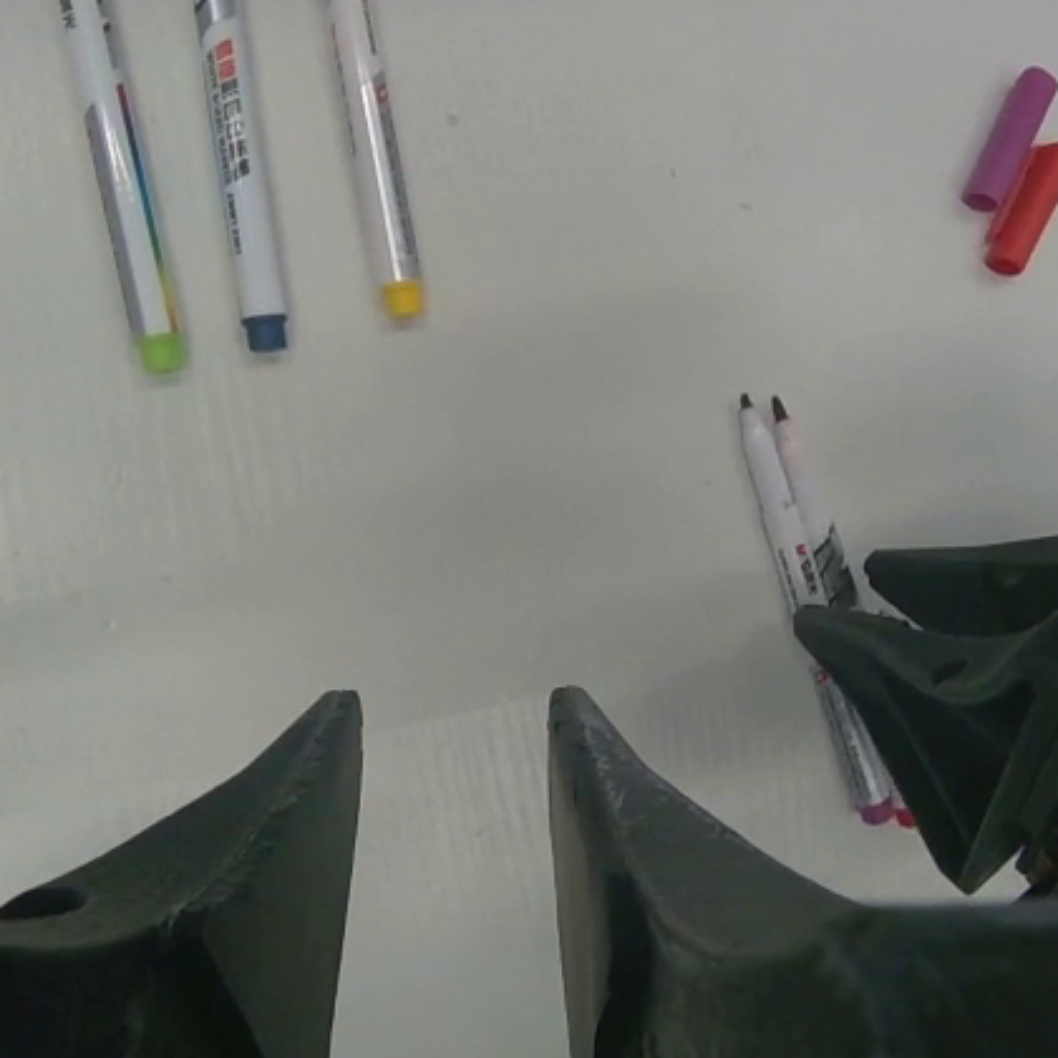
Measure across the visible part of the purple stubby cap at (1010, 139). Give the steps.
Actual size ≈ 4.4 cm
Endpoints: (978, 211), (1042, 71)
Size in pixels = √((1042 - 978)² + (211 - 71)²) = 154 px
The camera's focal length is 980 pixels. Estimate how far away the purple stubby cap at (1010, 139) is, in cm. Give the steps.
Distance from the camera = focal length × actual size / size in pixels = 980 × 4.4 / 154 = 28.0 cm
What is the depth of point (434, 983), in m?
0.257
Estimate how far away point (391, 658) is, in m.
0.247
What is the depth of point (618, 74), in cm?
25.3
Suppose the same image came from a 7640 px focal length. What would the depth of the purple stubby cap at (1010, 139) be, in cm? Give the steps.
Distance from the camera = focal length × actual size / size in pixels = 7640 × 4.4 / 154 = 218.3 cm
